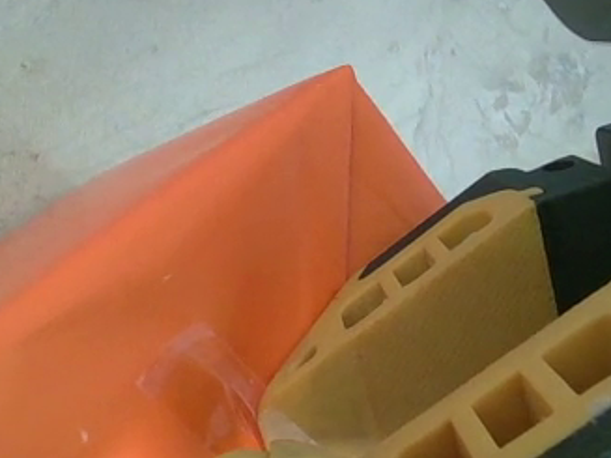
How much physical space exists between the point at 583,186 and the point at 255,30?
0.816 ft

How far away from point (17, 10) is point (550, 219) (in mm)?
228

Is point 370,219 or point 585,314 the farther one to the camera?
point 370,219

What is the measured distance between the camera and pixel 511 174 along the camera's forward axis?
0.148m

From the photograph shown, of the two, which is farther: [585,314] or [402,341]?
[402,341]

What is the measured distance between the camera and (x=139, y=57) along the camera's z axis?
0.307 metres

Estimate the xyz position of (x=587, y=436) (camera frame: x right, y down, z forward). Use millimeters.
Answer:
(28, 21, 76)

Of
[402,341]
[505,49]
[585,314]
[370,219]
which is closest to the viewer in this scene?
[585,314]

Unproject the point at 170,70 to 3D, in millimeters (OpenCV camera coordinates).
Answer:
(-59, -70, 317)

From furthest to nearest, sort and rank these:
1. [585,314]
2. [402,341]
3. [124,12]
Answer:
[124,12], [402,341], [585,314]

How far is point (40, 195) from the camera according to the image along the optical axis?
269 mm

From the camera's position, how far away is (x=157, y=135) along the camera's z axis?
1.007 feet

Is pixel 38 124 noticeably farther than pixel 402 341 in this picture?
Yes

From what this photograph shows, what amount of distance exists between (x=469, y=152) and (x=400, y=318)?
1.085 feet

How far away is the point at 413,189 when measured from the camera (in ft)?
0.556

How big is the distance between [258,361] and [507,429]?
0.058m

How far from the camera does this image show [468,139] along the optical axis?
17.56 inches

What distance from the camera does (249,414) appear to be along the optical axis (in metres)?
0.132

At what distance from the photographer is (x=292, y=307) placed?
14.9 centimetres

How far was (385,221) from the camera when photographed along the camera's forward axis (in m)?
0.164

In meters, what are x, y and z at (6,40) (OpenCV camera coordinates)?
(-0.115, -0.072, 0.270)

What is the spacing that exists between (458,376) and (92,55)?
0.720 feet

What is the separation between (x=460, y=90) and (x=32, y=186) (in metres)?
0.277
